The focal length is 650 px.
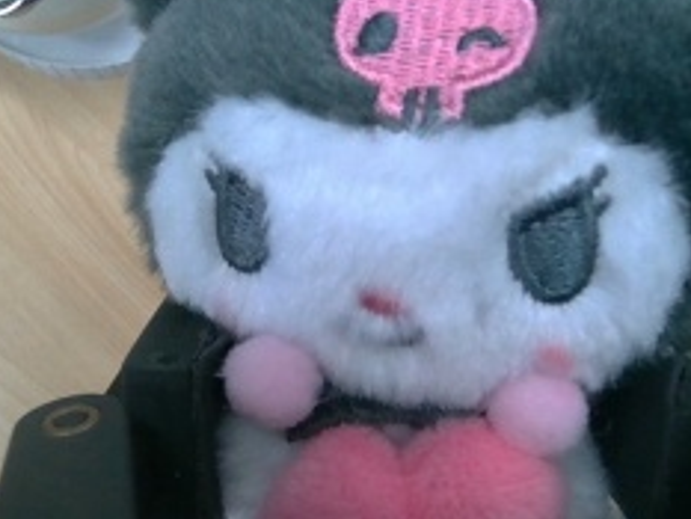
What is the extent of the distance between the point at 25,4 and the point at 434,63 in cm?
25.8

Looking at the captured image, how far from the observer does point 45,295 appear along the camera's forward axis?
31.9 cm

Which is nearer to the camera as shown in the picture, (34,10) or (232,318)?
(232,318)

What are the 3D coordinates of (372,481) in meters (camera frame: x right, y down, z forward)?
(0.003, 0.024, 0.068)

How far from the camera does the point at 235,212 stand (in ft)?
0.231

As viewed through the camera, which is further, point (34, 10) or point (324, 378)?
point (34, 10)

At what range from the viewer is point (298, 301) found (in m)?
0.072

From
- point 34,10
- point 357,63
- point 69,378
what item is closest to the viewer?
point 357,63

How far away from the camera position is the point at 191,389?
72 millimetres

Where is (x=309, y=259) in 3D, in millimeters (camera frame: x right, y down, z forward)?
(-4, 0, 69)

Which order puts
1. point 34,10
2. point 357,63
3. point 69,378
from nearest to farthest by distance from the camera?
point 357,63 < point 34,10 < point 69,378

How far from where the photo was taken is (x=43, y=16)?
0.274 meters

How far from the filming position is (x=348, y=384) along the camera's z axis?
0.245ft

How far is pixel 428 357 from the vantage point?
7.1cm

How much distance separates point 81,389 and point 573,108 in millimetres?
306

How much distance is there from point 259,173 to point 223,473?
0.037 m

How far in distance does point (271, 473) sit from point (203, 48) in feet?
0.157

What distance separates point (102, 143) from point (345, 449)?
29.2cm

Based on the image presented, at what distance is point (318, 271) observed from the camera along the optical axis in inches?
2.74

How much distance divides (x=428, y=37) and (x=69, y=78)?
31.0cm

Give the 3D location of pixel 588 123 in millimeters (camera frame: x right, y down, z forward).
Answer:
(24, -13, 63)

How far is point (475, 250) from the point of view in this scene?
67 millimetres

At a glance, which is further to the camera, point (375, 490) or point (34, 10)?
point (34, 10)
